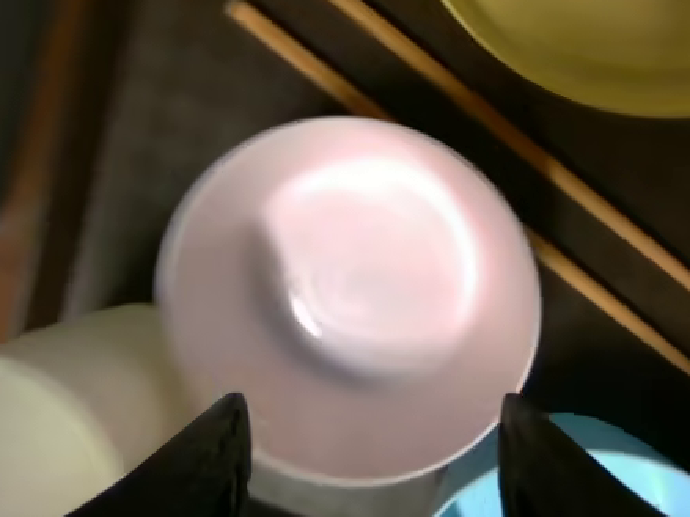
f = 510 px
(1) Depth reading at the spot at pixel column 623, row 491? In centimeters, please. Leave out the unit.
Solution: 6.7
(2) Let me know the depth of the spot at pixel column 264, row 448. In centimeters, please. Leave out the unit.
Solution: 17.5
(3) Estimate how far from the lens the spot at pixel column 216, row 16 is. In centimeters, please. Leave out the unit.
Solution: 19.6
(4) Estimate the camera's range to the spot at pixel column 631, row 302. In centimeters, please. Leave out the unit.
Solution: 19.2
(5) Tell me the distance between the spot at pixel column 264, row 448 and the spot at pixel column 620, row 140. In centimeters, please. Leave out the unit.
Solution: 16.8
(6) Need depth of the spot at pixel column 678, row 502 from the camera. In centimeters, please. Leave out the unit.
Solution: 16.8
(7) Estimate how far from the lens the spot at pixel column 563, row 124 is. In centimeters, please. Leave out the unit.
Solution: 18.4
